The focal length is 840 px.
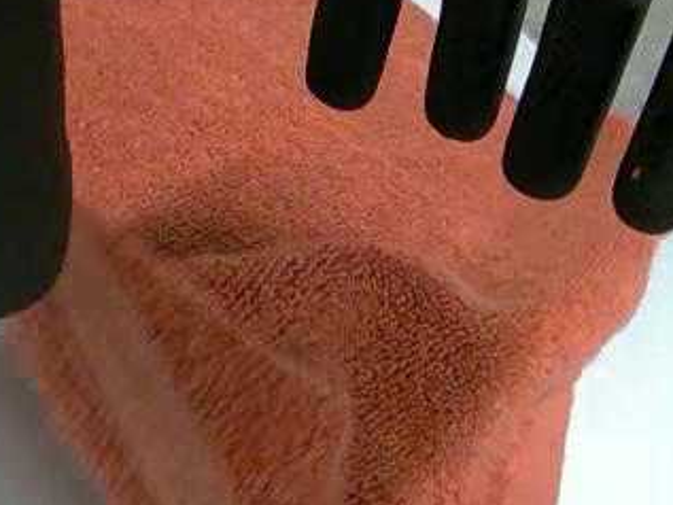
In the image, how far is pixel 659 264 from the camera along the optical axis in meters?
0.408

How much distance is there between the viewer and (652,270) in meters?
0.398

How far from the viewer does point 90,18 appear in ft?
0.802

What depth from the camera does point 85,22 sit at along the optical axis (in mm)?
244

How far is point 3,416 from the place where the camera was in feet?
0.502

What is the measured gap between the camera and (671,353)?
0.338 metres

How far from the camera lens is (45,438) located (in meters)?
0.154

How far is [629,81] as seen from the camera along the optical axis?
0.581m

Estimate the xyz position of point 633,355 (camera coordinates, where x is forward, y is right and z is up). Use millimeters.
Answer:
(319, 115, -40)

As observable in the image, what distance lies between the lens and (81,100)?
0.729 ft
